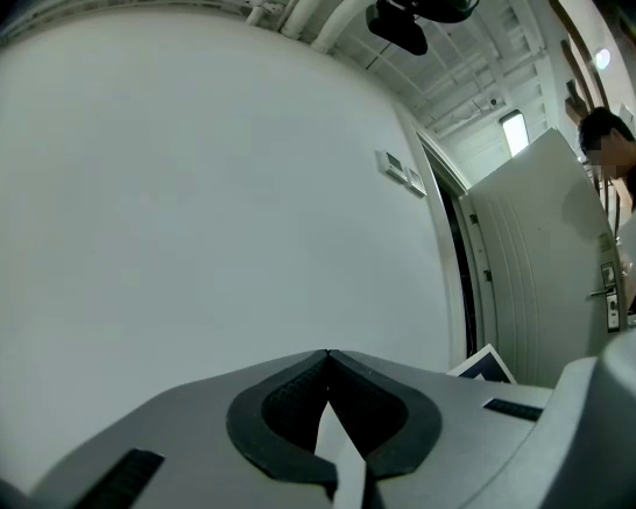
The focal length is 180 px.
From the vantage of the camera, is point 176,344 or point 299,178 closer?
point 176,344

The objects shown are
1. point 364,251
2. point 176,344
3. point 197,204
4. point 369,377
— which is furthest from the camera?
point 364,251

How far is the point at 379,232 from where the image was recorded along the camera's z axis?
354mm

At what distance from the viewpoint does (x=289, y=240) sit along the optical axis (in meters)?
0.25

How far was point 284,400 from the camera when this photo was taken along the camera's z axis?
62 millimetres

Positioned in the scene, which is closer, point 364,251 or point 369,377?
point 369,377

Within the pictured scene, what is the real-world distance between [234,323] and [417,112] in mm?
1725

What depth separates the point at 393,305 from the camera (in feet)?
1.03

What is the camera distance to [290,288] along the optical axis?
0.23 m

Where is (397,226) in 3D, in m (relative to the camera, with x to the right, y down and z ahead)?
(0.192, -0.069, 0.399)

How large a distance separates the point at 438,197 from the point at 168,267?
30.46 inches

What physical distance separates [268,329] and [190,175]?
226 millimetres

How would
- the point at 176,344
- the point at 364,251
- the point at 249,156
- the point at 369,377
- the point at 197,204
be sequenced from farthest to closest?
the point at 364,251, the point at 249,156, the point at 197,204, the point at 176,344, the point at 369,377

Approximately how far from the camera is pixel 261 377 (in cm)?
6.6

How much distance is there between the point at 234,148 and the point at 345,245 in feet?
0.79

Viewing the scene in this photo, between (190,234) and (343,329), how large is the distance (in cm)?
24.0

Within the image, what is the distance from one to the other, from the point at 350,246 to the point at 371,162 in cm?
27.5

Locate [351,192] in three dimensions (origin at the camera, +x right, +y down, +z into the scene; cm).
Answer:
(6.7, -12.7, 34.5)

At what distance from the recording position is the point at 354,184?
36.1 cm

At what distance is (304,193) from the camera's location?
0.28 metres

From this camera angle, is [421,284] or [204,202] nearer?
[204,202]

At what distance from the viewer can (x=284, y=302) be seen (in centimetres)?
21.8

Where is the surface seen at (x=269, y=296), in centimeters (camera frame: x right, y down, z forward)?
(-6.0, 5.2, 21.1)
